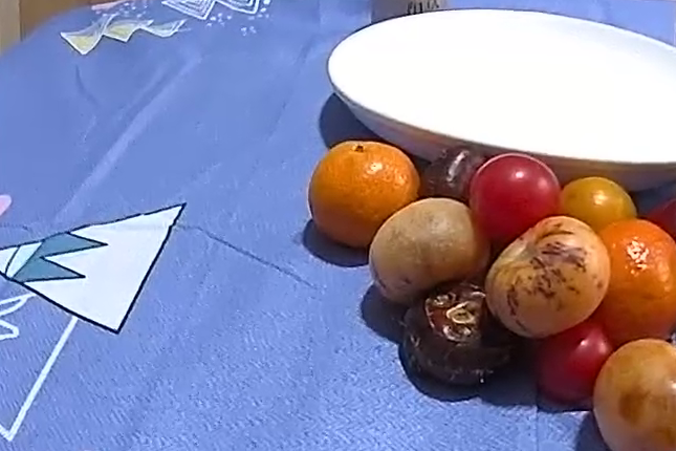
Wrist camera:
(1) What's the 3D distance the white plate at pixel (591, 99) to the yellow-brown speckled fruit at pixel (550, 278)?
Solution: About 25.6 cm
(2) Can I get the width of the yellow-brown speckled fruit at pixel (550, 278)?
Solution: About 3.9 cm
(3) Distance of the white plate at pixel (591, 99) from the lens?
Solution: About 39.5 cm
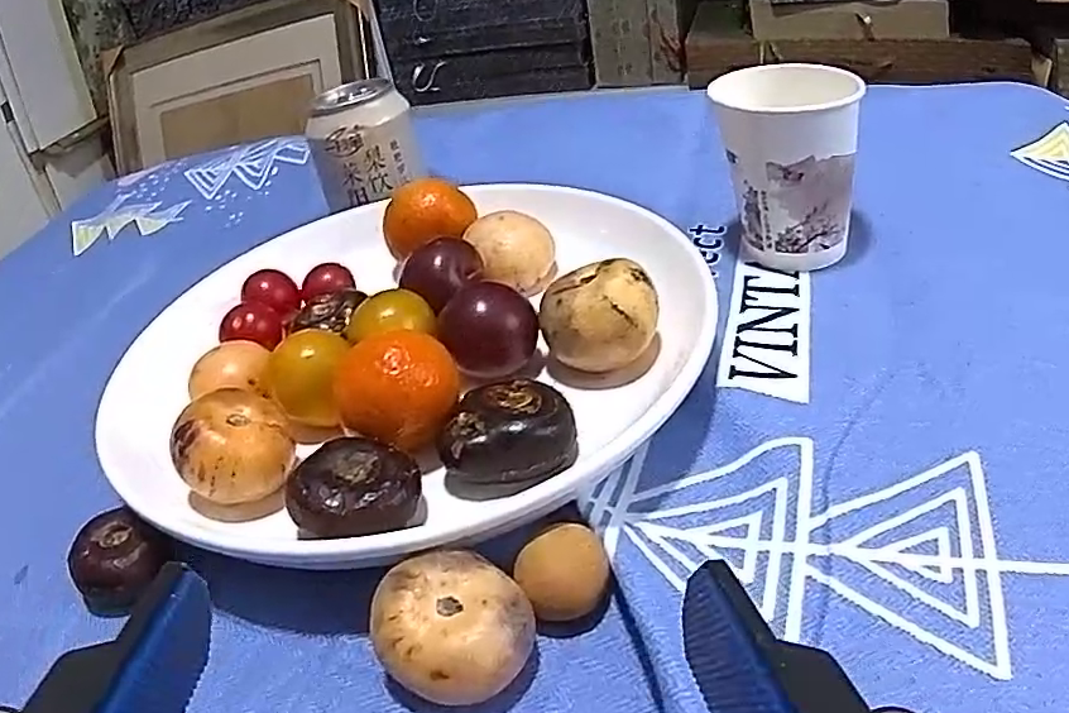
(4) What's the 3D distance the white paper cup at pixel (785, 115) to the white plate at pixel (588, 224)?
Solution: About 11.3 cm
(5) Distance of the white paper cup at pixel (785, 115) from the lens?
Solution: About 28.8 cm
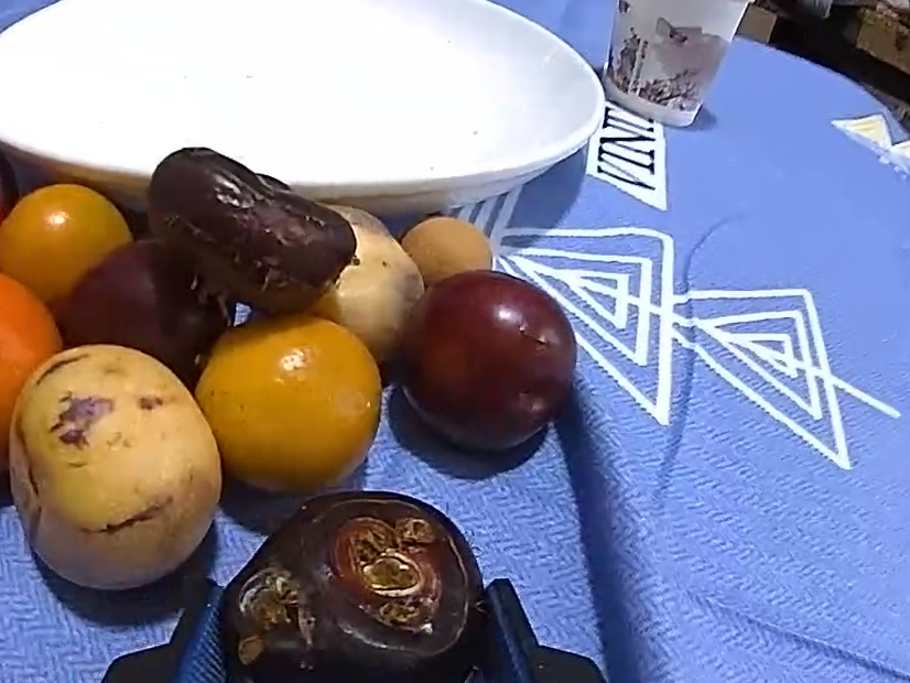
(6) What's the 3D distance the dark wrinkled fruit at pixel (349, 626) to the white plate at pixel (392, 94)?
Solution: About 23.8 cm
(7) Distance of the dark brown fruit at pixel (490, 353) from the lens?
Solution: About 13.8 cm
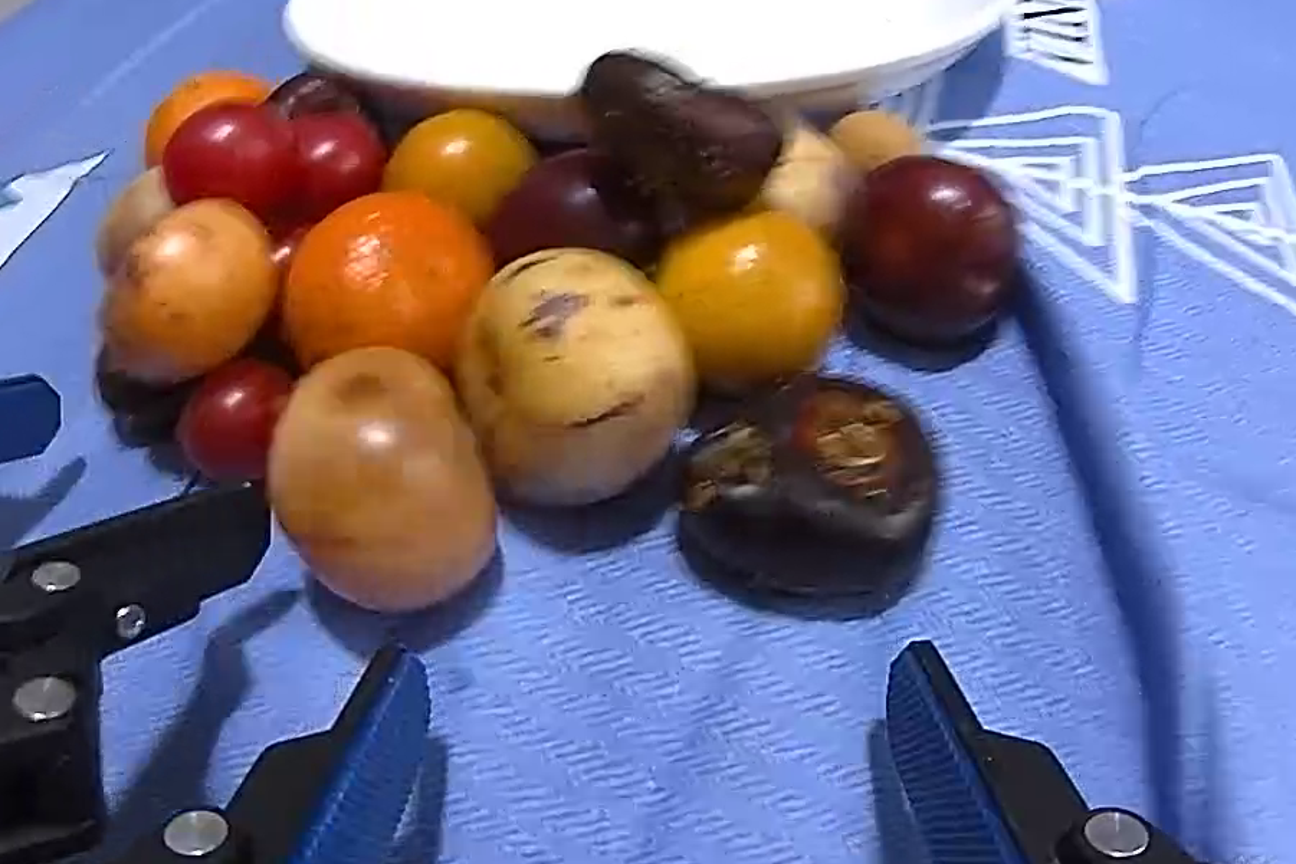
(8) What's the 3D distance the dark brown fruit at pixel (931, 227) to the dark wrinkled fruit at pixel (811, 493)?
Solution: About 6.7 cm
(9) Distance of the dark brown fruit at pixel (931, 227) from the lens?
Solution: About 17.1 cm
